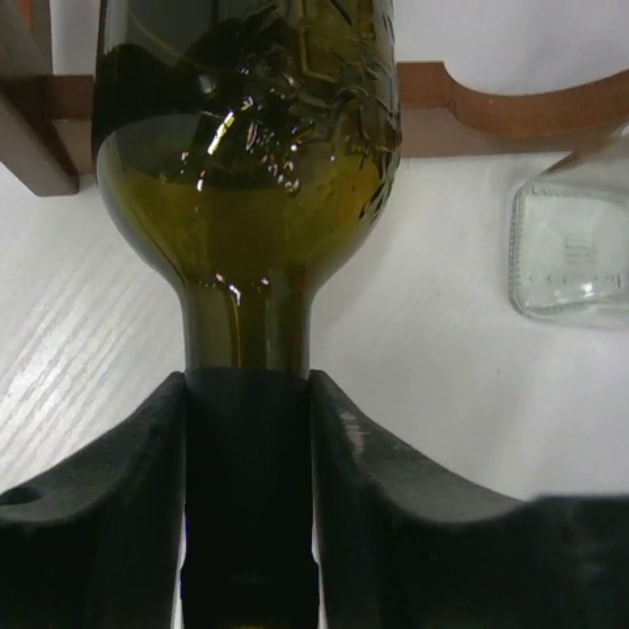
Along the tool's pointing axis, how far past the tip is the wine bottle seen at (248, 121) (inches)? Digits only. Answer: 0.8
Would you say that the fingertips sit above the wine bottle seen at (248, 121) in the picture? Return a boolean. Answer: False
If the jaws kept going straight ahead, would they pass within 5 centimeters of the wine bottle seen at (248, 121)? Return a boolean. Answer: False
